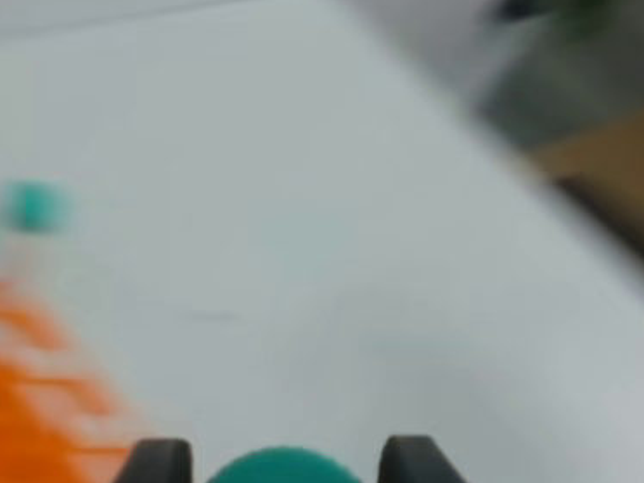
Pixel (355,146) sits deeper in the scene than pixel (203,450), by 24 cm.
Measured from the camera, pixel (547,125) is 247 cm away.
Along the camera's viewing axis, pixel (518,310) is 70 cm out.
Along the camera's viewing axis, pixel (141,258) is 57 cm out.
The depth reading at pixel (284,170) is 69 cm.
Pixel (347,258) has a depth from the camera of 65 cm.
